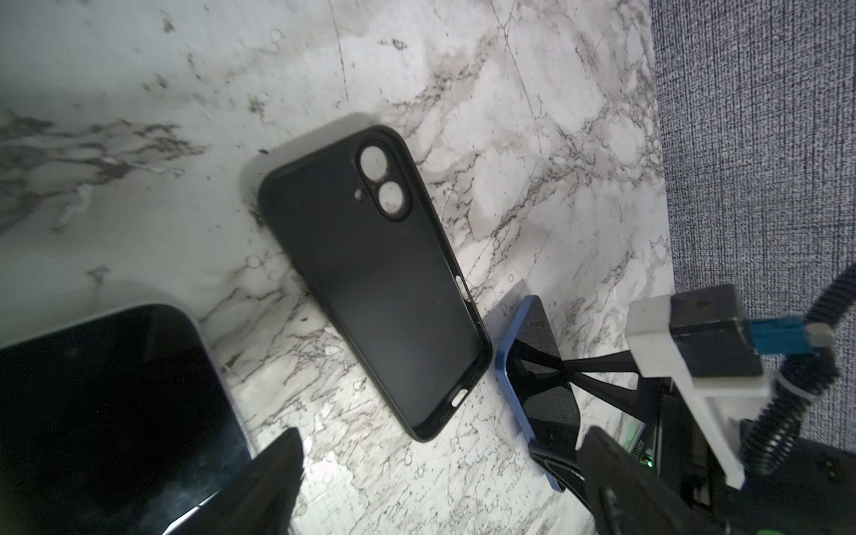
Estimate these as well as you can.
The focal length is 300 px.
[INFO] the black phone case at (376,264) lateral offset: Left 3 cm.
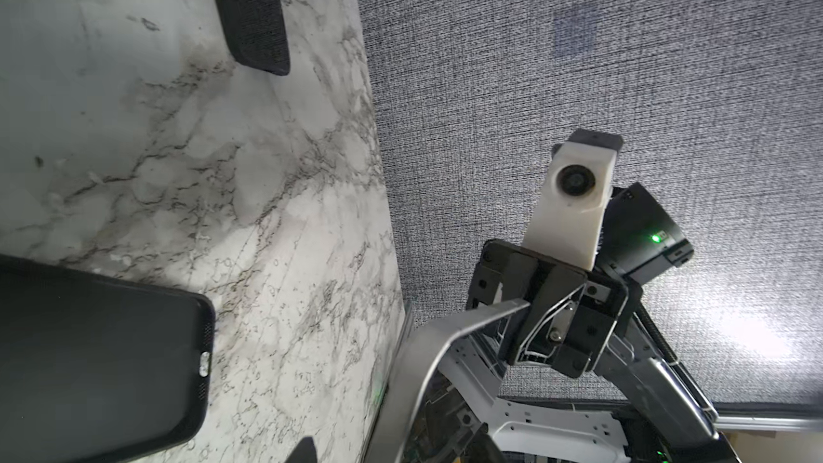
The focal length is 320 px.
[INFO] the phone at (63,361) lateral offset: Left 13 cm.
